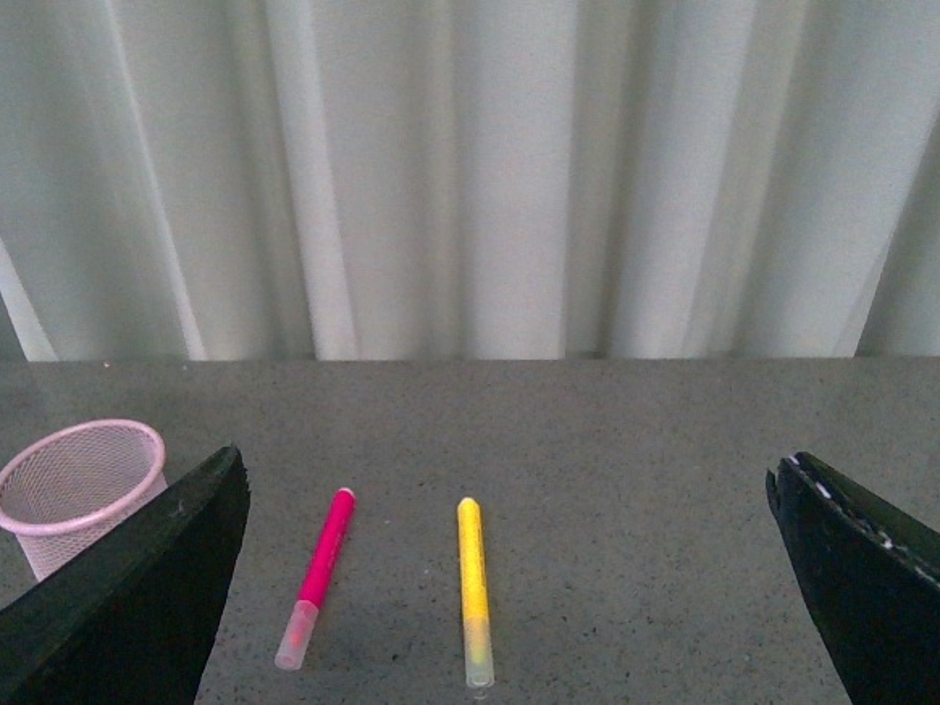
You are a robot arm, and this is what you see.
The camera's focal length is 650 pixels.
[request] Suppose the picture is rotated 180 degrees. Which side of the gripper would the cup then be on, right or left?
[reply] right
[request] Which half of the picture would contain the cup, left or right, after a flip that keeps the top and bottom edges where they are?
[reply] right
